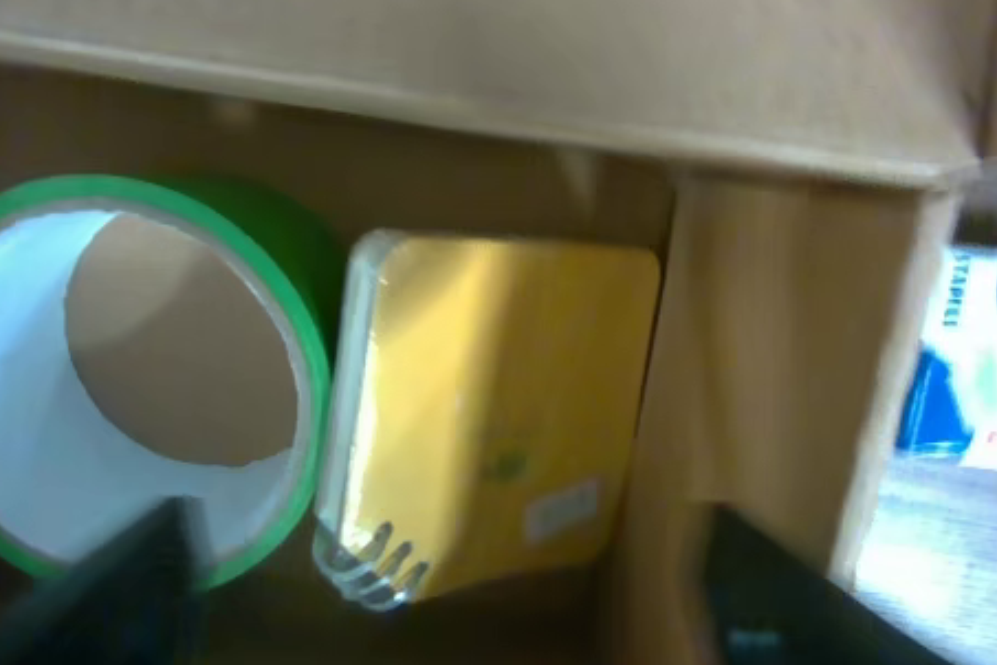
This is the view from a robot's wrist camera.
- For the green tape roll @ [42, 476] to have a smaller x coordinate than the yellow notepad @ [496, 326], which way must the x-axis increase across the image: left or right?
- Right
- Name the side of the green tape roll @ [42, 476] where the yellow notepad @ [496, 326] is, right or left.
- Right
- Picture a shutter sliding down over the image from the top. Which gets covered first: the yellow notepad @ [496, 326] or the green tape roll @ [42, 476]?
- The yellow notepad
